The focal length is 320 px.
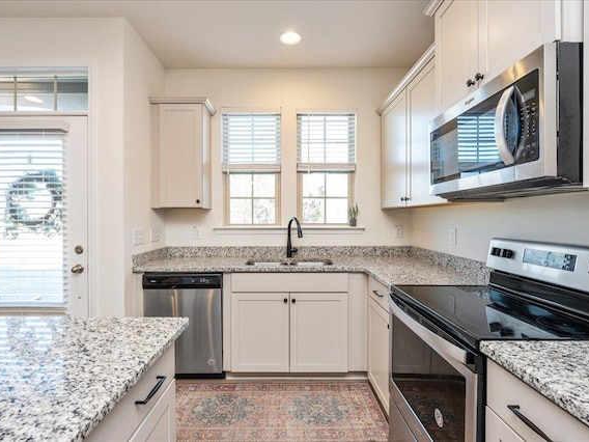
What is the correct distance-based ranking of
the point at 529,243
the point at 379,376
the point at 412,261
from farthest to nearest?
the point at 412,261, the point at 379,376, the point at 529,243

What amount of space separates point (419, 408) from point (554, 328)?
0.60 meters

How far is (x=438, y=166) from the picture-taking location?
5.50 ft

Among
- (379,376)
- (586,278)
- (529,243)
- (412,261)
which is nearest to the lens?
(586,278)

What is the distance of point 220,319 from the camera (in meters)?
2.44

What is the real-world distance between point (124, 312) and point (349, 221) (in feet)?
6.66

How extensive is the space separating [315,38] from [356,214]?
1526 mm

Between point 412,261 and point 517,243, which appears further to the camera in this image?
point 412,261

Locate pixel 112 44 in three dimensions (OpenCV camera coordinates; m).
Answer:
(-1.29, -1.25, 2.24)

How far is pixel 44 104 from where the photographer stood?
230 cm

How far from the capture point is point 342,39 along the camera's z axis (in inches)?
101

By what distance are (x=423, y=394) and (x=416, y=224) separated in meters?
1.91

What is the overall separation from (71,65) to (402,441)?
3.08 m

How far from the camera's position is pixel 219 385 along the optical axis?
243cm

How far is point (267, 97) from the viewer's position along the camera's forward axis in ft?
10.0

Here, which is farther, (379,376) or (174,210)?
(174,210)

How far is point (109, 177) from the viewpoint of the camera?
224 centimetres

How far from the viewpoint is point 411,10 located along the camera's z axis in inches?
87.0

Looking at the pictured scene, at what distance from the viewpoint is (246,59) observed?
2859 millimetres

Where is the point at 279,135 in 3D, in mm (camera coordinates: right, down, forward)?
(-148, -827, 3087)

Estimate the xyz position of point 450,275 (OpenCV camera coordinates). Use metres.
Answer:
(1.00, 0.35, 2.07)

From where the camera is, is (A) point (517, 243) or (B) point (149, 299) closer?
(A) point (517, 243)

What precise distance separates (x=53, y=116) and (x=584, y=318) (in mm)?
3130
